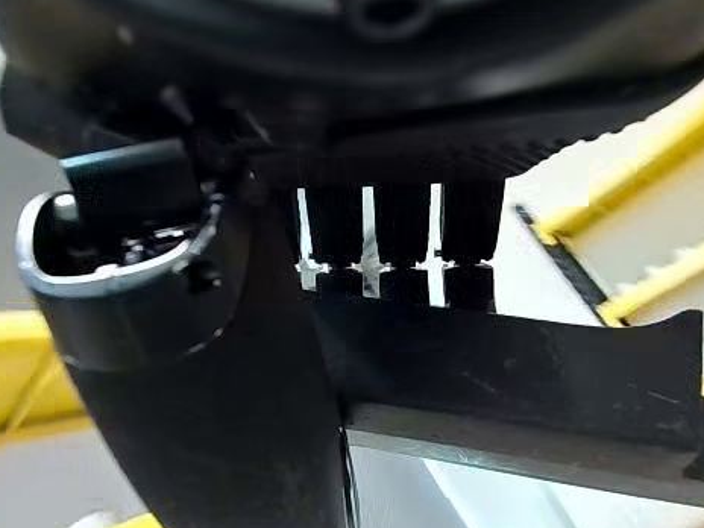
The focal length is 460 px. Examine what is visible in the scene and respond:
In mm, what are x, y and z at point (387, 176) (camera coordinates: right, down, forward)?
(7, -16, 85)

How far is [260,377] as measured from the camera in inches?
2.57

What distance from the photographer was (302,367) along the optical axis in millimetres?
69

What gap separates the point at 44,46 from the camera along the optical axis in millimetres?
50

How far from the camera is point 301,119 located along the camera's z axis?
5.6cm

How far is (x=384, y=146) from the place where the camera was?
0.206 feet

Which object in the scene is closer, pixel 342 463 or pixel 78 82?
pixel 78 82

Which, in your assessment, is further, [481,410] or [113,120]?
[481,410]

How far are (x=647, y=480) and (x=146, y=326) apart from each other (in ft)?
0.312

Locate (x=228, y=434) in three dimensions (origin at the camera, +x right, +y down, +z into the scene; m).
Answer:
(-0.019, 0.026, 0.068)

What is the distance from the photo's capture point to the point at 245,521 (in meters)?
0.077

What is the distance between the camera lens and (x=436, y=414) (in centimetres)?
8.7

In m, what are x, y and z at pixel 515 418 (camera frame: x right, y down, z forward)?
(0.031, 0.030, 0.087)

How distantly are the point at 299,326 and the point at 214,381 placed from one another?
1.4 centimetres

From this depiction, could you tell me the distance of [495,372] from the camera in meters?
0.096

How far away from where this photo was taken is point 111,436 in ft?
0.217

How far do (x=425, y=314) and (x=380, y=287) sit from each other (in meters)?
0.031

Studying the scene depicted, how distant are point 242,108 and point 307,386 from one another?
4.1 centimetres

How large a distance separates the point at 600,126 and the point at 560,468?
6.4cm

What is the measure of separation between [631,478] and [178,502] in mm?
84
